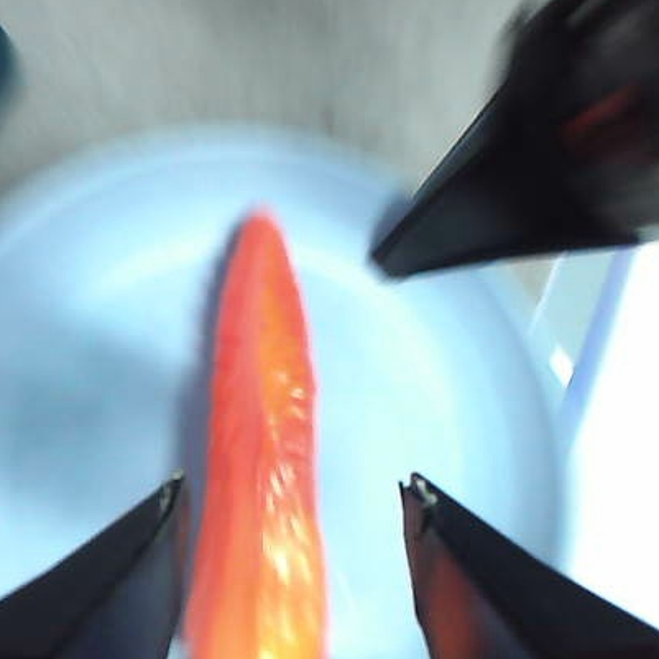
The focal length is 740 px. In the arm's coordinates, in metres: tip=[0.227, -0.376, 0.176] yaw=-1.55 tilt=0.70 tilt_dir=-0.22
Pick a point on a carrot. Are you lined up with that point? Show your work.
Carrot: at (255, 623)
Going straight down, the gripper lands at: (238, 537)
Offset right in the picture ≈ 0.006 m
Offset up in the picture ≈ -0.023 m
Picture right, in the arm's axes = (cos(yaw), sin(yaw)) = (cos(-1.55), sin(-1.55)) = (0.021, -1.000)
Picture up, in the arm's axes = (-sin(yaw), cos(yaw)) = (1.000, 0.021)
Move = offset right × picture right + offset up × picture up = 0.006 × (0.021, -1.000) + (-0.023) × (1.000, 0.021) = (-0.023, -0.006) m
Target = tip + move = (0.227, -0.376) + (-0.023, -0.006) = (0.204, -0.382) m
Length of the move = √((-0.023)² + (-0.006)²) = 0.024 m
Lined up (within 0.02 m)? 0.024 ≥ 0.02, so no
